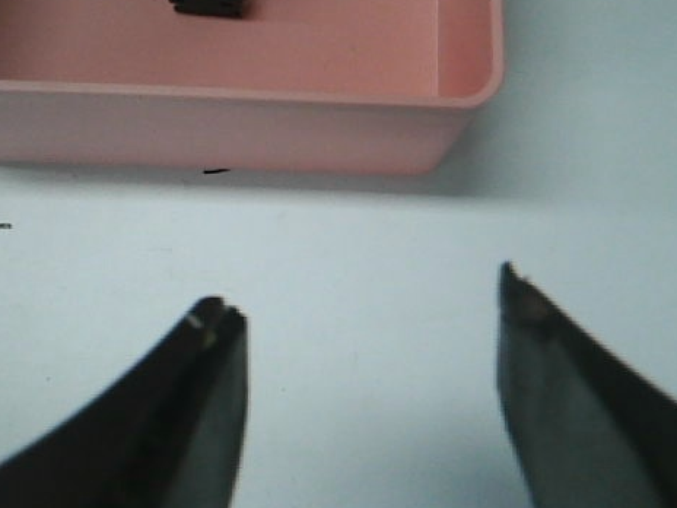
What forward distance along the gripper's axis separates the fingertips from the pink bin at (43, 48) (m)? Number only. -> 0.237
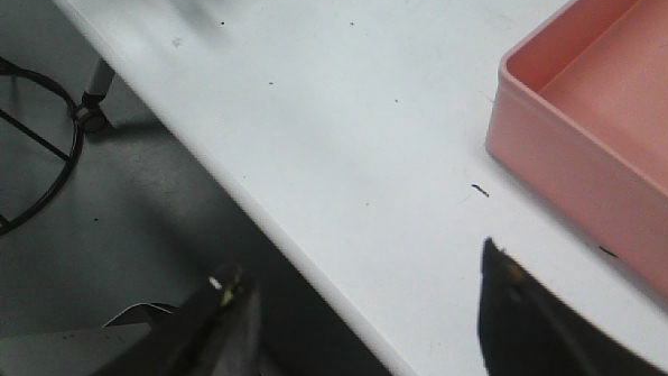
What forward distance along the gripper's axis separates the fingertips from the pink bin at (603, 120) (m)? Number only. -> 0.331
